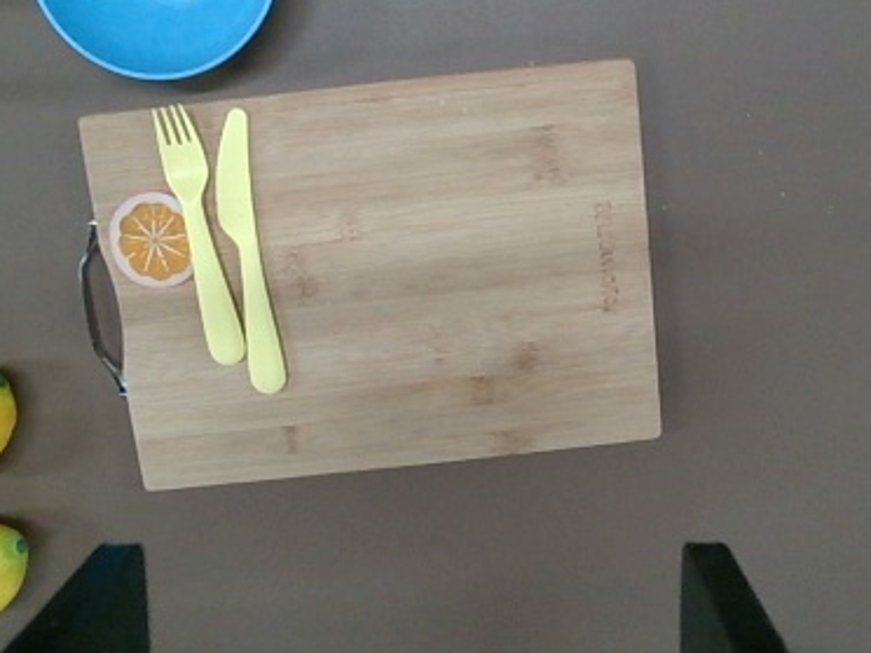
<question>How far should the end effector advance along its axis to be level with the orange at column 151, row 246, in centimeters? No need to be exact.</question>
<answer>38 centimeters</answer>
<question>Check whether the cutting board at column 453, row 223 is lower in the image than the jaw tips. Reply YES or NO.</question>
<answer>NO</answer>
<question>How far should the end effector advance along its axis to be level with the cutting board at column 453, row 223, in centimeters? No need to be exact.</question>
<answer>39 centimeters</answer>
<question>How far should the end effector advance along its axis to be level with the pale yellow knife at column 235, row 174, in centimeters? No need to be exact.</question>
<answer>38 centimeters</answer>
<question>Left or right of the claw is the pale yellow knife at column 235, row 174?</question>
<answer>left</answer>
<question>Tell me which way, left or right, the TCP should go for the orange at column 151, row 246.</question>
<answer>left</answer>
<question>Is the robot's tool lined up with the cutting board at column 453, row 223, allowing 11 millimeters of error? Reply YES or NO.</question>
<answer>NO</answer>
